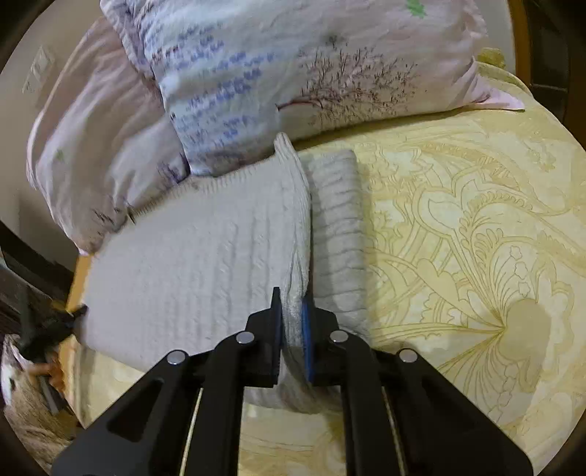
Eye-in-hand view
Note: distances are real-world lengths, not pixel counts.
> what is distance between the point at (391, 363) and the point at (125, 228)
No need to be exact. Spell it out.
Forty-three centimetres
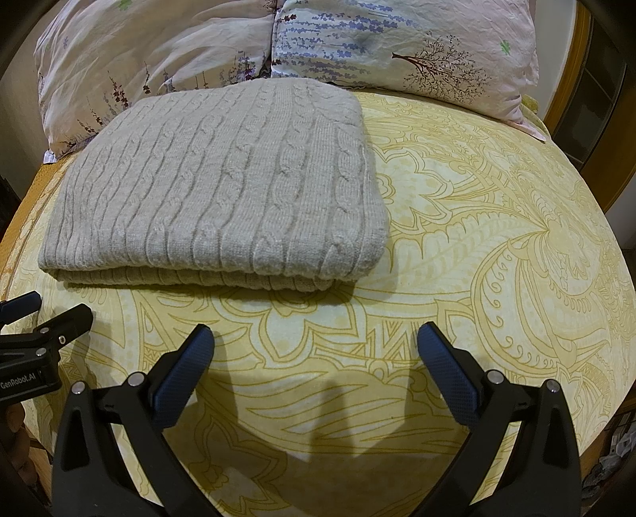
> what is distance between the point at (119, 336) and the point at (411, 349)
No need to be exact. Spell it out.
Fifteen centimetres
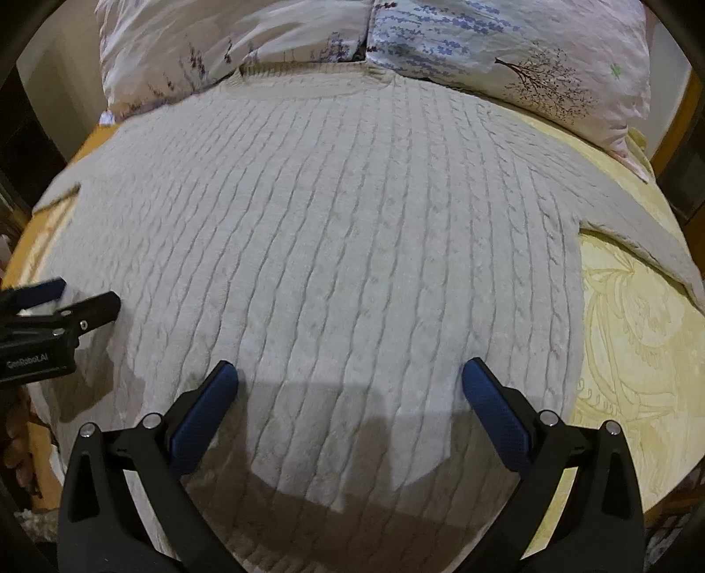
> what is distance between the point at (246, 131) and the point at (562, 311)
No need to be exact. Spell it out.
Twenty-six centimetres
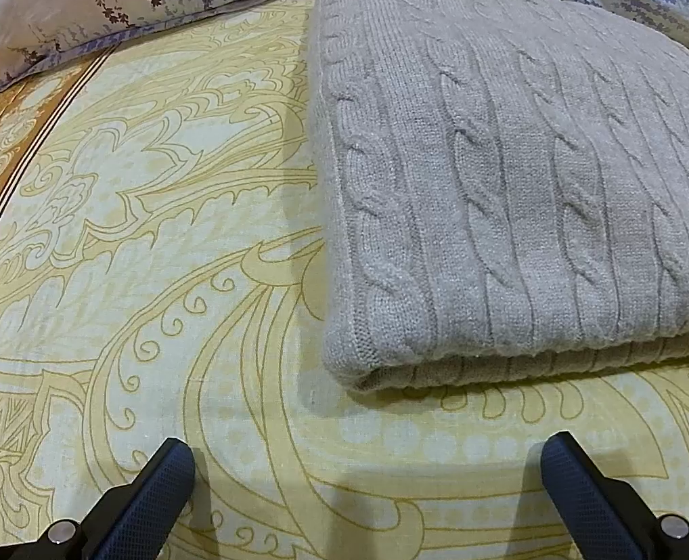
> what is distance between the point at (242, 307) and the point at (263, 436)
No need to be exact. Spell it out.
Four centimetres
